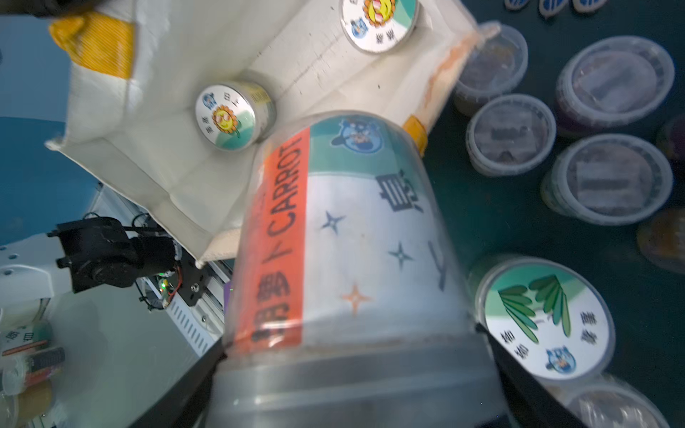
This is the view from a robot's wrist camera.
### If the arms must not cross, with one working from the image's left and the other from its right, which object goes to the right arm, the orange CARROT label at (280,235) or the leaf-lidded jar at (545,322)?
the leaf-lidded jar

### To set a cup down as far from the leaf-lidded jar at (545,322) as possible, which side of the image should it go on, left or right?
left

